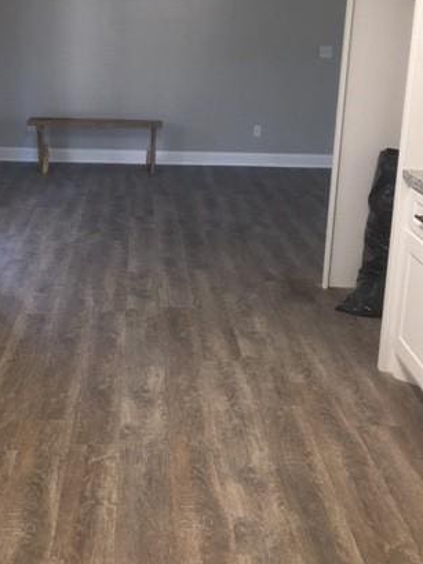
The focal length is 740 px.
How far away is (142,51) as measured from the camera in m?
6.91

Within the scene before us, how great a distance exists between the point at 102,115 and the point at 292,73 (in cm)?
189

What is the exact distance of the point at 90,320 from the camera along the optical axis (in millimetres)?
3698

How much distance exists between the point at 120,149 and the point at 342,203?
3643 millimetres

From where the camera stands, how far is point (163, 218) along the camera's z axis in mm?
5503

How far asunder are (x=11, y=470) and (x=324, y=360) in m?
1.52

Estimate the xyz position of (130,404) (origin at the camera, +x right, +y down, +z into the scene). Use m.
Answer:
(-0.32, 0.48, 2.96)

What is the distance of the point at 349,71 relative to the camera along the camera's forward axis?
150 inches

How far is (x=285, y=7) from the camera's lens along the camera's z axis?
6.89 metres

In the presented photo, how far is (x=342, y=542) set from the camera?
227cm

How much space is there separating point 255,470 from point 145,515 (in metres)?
0.44

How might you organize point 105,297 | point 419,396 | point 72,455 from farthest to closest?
point 105,297, point 419,396, point 72,455

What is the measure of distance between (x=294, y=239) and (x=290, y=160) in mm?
2409

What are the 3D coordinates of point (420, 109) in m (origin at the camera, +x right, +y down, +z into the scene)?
(0.83, -0.69, 2.96)

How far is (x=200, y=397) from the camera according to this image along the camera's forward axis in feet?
9.97

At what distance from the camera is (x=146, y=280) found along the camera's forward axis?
14.0ft

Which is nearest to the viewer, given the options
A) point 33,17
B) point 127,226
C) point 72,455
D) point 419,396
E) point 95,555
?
point 95,555

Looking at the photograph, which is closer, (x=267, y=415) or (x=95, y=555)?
(x=95, y=555)

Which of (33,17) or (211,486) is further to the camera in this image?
(33,17)

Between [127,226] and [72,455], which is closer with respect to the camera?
[72,455]

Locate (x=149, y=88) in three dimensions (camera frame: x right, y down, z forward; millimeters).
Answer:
(-599, -1867, 7029)

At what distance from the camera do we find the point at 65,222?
5240 millimetres

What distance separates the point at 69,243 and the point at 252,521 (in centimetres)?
287
